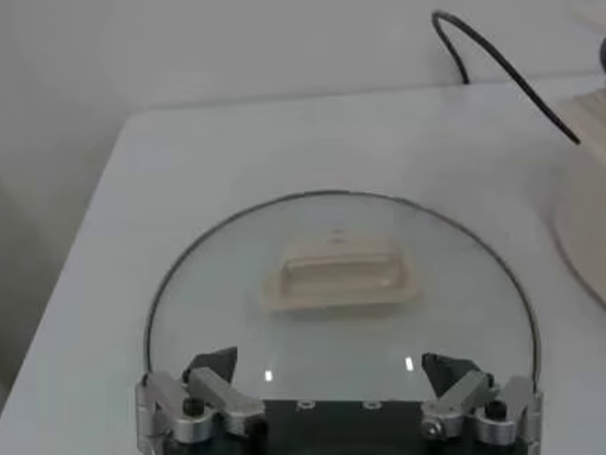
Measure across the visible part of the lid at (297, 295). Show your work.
True span ≈ 27.6 cm
Edge pixels: (161, 295), (522, 295)
Span in the image = 522 − 161 = 361 px
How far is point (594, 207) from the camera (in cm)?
33.2
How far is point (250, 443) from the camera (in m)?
0.141
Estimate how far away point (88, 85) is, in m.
0.547
